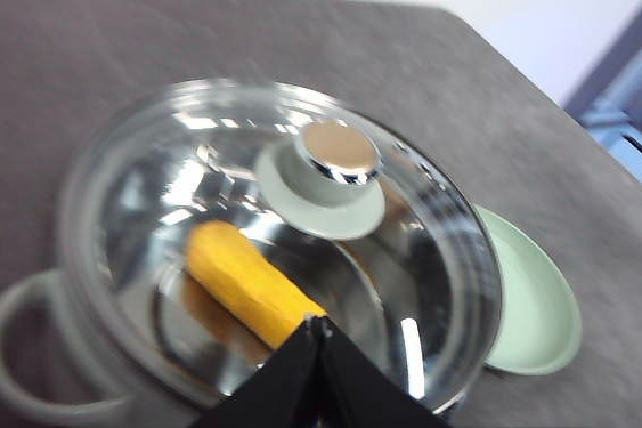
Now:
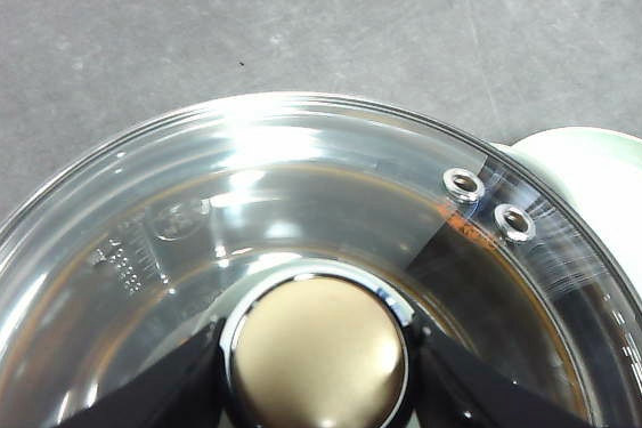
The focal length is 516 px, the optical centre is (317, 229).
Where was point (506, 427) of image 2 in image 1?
on the gripper
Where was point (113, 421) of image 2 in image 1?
on the gripper
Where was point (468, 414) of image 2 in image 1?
on the gripper
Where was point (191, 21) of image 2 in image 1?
[209, 81]
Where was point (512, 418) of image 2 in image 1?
on the gripper
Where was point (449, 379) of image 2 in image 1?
on the gripper
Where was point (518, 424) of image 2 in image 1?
on the gripper
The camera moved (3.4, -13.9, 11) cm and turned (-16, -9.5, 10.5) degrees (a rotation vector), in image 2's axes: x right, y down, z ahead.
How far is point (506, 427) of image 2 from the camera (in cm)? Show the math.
In image 1: it moves with the camera, so can't triangulate
Depth by eye ≈ 8.2 cm
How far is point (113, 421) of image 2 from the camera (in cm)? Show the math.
In image 1: it moves with the camera, so can't triangulate
Depth by eye ≈ 8.2 cm
